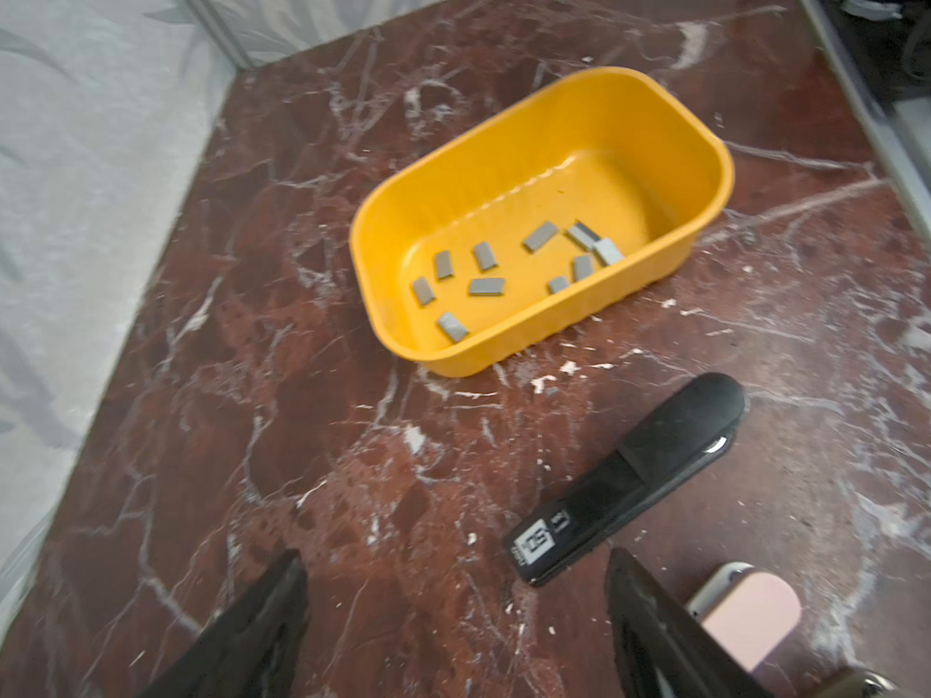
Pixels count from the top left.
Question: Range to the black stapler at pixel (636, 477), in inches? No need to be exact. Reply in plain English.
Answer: The camera sees the black stapler at pixel (636, 477) at a depth of 8 in.

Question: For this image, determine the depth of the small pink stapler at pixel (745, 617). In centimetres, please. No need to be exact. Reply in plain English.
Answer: The depth of the small pink stapler at pixel (745, 617) is 17 cm.

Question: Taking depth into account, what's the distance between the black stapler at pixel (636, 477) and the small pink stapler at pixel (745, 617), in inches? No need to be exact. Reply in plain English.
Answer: The distance of the black stapler at pixel (636, 477) from the small pink stapler at pixel (745, 617) is about 3 in.

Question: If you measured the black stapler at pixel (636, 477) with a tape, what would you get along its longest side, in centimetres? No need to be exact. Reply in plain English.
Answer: The maximum extent of the black stapler at pixel (636, 477) is roughly 14 cm.

